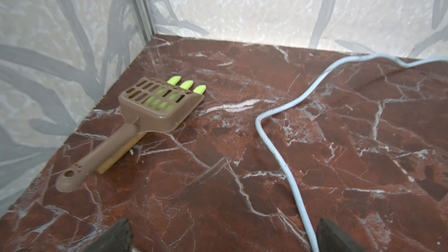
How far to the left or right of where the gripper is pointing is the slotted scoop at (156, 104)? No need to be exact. 9 cm left.
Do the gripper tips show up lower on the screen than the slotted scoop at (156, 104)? Yes.
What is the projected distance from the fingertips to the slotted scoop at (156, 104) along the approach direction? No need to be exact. 16 cm.
